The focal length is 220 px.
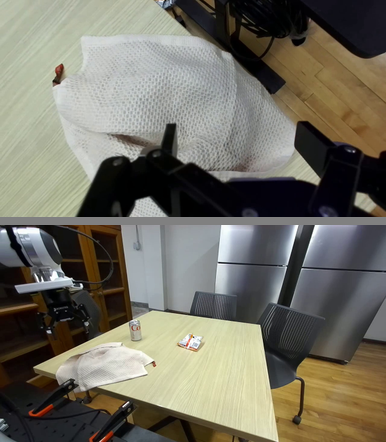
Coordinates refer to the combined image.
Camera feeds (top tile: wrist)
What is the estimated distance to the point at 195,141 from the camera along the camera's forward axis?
0.272 meters

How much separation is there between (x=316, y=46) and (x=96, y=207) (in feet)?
3.706

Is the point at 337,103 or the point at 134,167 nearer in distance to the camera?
the point at 134,167

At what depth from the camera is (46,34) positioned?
353 mm

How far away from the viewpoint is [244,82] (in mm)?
308

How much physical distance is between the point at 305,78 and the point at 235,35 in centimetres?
39.3

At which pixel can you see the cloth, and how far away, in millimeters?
(157, 90), 272 millimeters

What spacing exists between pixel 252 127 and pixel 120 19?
25.4 centimetres

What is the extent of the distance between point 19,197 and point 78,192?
0.097 meters

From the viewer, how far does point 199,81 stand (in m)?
0.278

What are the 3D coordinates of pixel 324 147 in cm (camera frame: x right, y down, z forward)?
(7.4, 2.2, 12.5)

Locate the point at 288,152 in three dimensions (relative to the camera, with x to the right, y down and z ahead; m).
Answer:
(0.123, 0.058, 0.292)

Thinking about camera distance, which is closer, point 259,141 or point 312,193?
point 312,193

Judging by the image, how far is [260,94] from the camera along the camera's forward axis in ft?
1.017

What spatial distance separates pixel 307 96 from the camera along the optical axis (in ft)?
3.233

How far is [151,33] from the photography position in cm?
33.1

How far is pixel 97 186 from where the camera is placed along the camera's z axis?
92 mm

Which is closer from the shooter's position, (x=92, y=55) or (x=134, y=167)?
(x=134, y=167)
